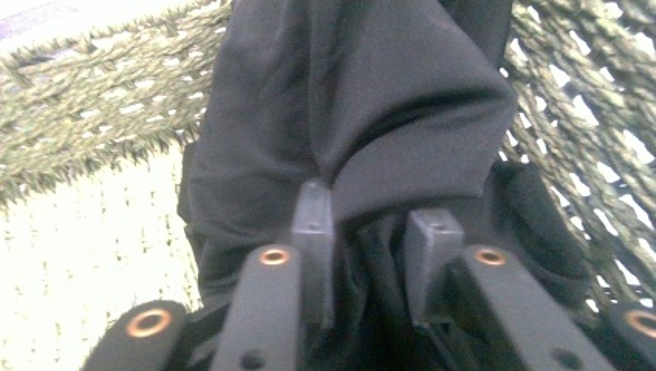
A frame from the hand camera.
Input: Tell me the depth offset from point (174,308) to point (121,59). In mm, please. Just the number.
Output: 75
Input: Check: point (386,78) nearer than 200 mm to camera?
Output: Yep
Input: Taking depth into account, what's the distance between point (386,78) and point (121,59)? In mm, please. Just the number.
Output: 115
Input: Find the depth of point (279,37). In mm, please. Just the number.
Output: 90
